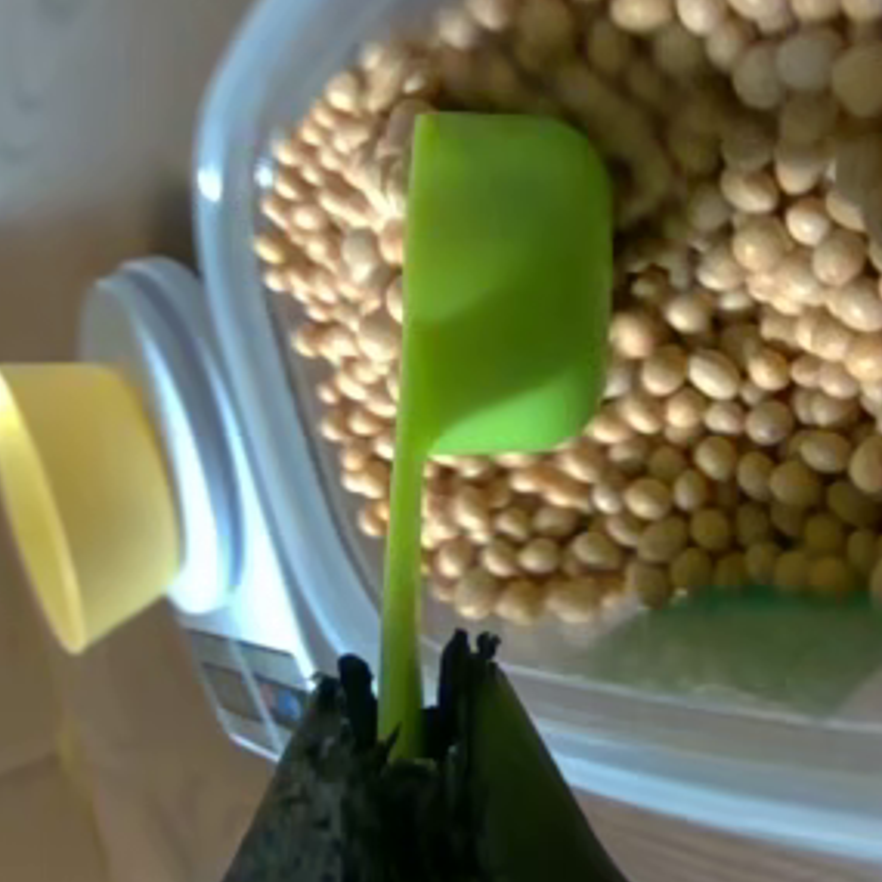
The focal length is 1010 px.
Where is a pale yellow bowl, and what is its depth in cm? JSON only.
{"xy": [69, 431], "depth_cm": 35.9}
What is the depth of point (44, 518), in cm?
44.5
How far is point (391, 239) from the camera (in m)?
0.16
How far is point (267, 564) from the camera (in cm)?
35.9
